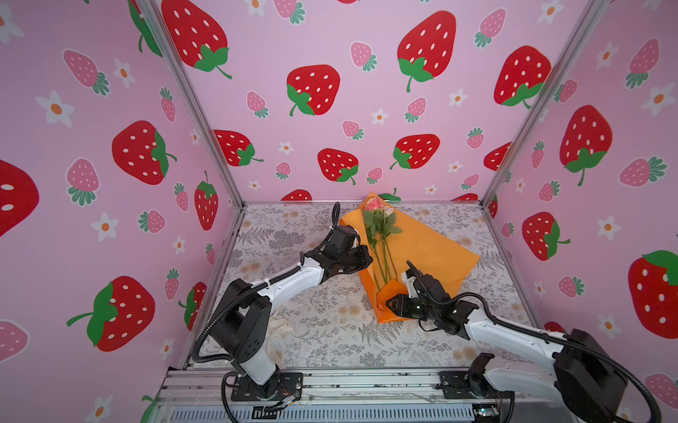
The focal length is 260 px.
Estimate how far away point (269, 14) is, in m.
0.730
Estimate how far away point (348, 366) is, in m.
0.795
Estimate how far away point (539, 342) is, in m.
0.473
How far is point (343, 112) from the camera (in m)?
0.953
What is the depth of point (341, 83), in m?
0.874
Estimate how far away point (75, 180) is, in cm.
52.0
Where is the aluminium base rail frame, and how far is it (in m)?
(186, 396), 0.745 m
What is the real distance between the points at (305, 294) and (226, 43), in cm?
84.8
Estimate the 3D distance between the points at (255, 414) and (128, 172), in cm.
73.6
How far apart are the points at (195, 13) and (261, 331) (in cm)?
87.2
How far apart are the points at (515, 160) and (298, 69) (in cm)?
91.2
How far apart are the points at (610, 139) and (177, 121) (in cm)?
124.3
